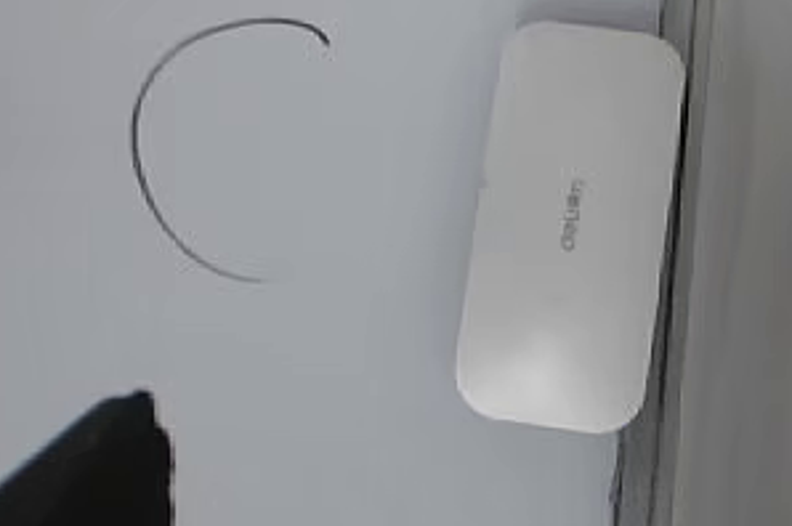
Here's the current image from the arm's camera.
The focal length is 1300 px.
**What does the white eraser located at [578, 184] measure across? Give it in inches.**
2.4

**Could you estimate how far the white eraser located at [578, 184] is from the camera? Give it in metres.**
0.423

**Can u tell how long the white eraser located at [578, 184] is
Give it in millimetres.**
131

